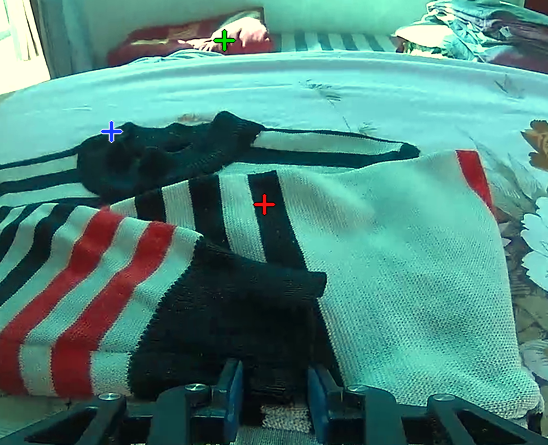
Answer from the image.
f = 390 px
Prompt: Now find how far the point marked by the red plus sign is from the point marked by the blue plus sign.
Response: 190 mm

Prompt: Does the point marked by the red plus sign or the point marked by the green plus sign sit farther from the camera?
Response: The point marked by the green plus sign

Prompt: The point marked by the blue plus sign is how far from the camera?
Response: 333 mm

